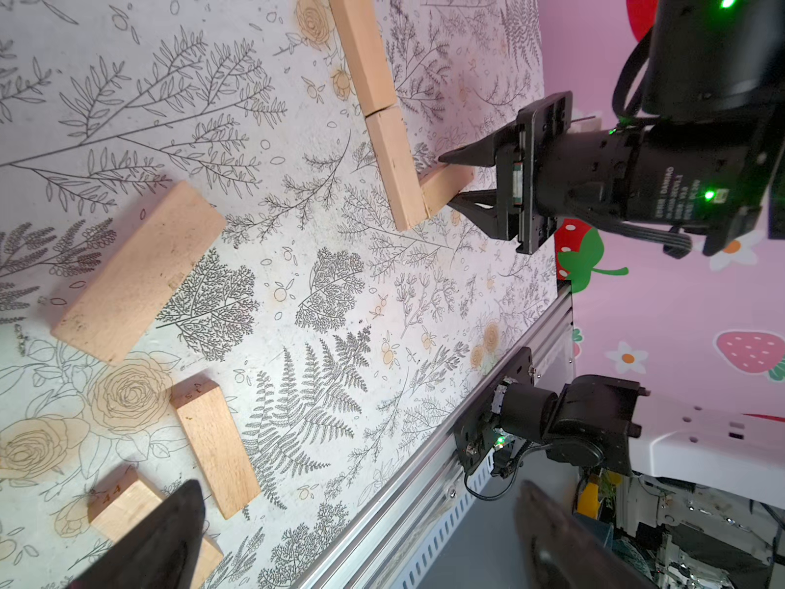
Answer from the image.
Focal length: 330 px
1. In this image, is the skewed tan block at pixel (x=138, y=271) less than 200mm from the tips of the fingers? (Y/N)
Y
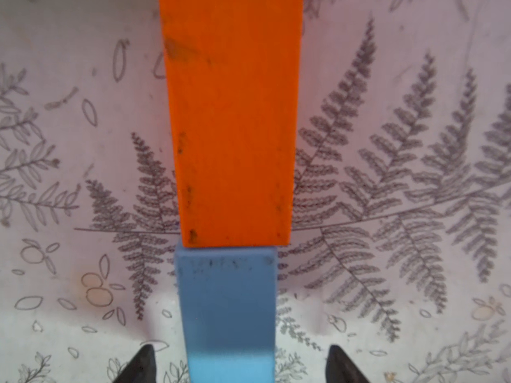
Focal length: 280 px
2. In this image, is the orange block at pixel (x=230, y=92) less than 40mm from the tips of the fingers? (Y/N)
N
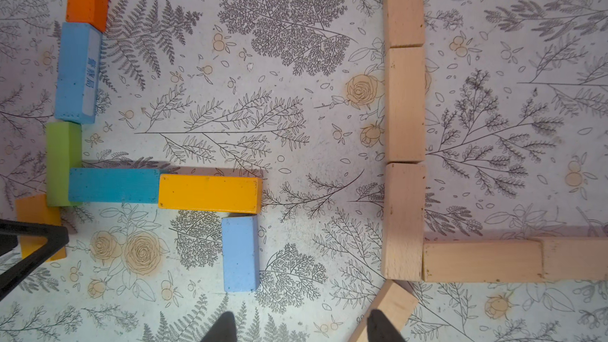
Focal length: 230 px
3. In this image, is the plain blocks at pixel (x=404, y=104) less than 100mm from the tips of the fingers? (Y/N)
N
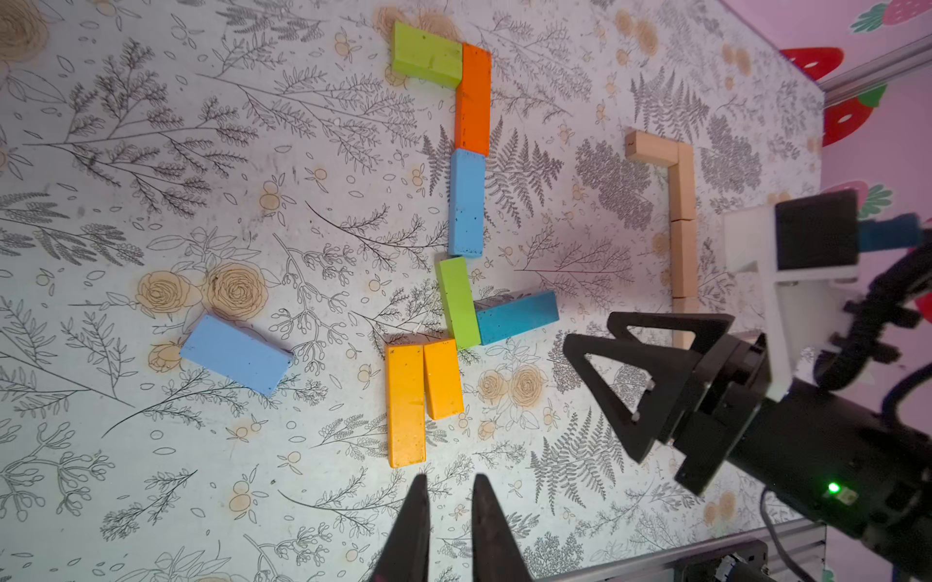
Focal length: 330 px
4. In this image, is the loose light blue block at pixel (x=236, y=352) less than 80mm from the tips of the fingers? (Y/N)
N
